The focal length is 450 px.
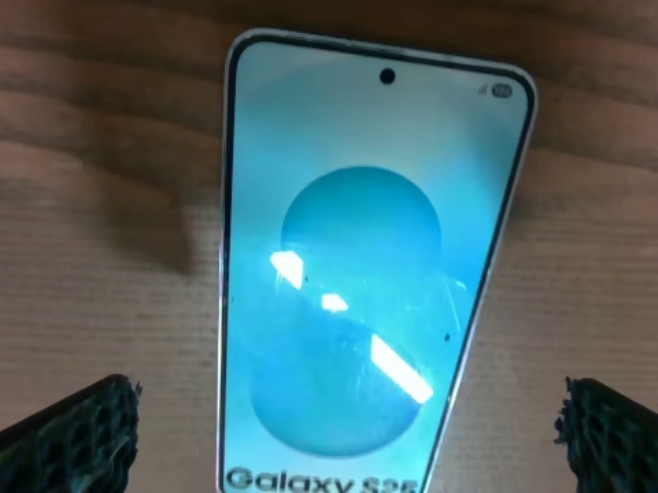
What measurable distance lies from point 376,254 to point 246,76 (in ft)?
0.172

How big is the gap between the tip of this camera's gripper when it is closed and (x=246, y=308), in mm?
41

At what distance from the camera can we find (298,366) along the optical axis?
0.421ft

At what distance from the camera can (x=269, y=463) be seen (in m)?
0.142

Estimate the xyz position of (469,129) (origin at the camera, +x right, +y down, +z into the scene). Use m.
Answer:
(0.033, -0.027, 0.102)

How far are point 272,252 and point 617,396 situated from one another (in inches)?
3.20

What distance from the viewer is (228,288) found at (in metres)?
0.120

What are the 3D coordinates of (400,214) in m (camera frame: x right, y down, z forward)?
(0.018, -0.008, 0.110)

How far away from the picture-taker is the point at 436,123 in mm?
102

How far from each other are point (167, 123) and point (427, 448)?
0.399 ft

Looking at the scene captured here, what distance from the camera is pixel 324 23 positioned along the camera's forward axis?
10.1 cm

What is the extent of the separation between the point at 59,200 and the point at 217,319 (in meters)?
0.051

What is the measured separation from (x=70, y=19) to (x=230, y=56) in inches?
1.44

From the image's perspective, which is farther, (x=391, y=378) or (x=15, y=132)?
(x=391, y=378)

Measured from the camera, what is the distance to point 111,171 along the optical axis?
114 millimetres

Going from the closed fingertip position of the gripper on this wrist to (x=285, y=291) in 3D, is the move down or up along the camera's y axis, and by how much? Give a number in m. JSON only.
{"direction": "up", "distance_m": 0.022}

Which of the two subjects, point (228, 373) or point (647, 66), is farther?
point (228, 373)

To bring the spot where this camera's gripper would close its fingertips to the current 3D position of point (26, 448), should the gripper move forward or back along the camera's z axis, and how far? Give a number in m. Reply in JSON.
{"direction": "back", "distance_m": 0.027}

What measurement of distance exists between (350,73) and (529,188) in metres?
0.057

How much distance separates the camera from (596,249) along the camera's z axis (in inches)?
4.86

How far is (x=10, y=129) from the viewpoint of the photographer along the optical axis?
10.9 centimetres

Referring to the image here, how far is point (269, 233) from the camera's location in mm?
113

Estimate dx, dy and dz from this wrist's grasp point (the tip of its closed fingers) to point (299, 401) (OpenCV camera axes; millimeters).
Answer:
(-12, 13, 38)

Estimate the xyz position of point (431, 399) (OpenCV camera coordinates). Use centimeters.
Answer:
(3.1, 4.6, 13.3)

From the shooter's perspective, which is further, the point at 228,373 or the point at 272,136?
the point at 228,373
